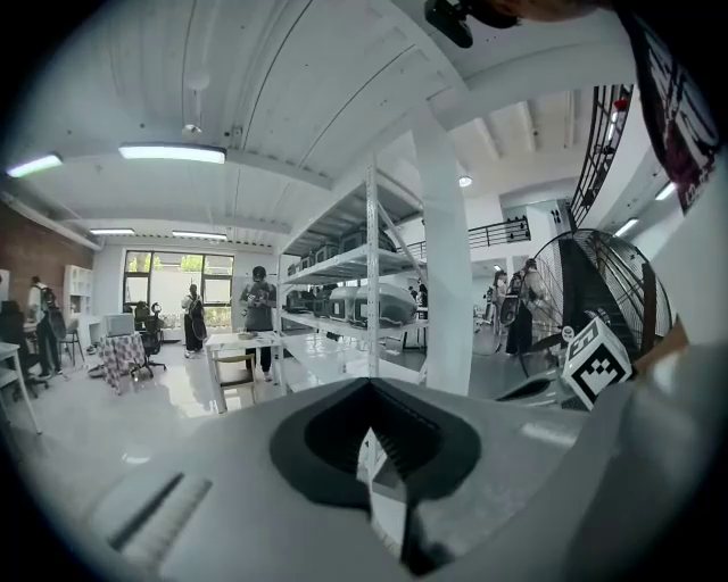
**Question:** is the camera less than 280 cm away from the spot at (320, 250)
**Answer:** Yes

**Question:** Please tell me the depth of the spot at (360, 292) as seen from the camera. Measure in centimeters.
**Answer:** 108.2 cm

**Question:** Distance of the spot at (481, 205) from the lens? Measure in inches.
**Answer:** 208.1 in

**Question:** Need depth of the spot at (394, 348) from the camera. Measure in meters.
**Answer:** 3.052 m

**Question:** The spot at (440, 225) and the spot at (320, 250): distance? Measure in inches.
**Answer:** 36.2 in

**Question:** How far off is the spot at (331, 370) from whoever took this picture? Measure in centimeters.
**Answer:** 130.9 cm

